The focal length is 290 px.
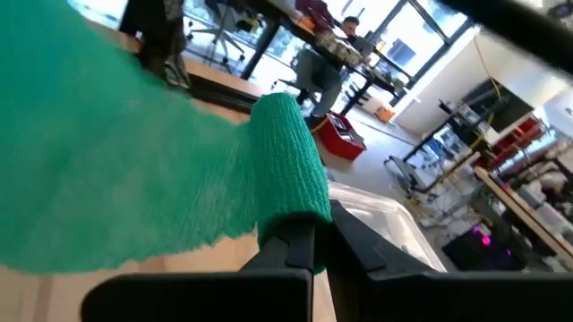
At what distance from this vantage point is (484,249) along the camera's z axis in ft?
8.913

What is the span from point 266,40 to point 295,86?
2.086 ft

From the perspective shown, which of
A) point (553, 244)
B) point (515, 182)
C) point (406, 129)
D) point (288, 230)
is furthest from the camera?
point (406, 129)

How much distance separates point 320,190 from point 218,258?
349mm

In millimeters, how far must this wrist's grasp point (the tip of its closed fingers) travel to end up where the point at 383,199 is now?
378

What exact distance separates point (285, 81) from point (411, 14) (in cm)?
242.3

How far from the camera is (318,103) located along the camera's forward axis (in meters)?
2.969

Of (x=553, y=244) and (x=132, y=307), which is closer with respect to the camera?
(x=132, y=307)

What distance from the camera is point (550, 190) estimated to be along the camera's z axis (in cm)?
283.5

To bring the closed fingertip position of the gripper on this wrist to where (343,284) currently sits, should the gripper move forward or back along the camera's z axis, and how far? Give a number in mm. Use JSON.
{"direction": "back", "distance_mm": 35}

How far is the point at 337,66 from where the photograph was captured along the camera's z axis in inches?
112.76

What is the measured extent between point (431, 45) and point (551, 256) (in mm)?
3417

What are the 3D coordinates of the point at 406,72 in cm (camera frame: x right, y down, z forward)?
(188.8, -145.9, 472.2)

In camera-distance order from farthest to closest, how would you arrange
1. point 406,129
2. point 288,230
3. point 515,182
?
point 406,129 → point 515,182 → point 288,230

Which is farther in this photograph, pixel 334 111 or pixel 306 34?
pixel 334 111

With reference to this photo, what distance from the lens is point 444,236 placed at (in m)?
3.095

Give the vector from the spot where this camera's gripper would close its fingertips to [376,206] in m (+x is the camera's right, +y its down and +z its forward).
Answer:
(0.118, 0.049, 0.331)

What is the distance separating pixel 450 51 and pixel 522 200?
2800 millimetres

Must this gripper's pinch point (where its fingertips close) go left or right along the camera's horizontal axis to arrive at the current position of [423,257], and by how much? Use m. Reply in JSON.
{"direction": "right", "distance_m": 0.177}

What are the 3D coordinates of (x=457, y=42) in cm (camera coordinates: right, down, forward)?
(256.5, -185.4, 445.2)

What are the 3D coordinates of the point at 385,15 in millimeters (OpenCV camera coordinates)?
(1339, -2090, 4106)

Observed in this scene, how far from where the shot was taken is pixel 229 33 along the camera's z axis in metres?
3.082

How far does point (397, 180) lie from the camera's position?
3585 millimetres

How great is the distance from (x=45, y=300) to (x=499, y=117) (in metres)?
3.568

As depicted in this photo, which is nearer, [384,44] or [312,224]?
[312,224]

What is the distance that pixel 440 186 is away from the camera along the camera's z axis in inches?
143.15

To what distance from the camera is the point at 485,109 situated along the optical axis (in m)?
2.932
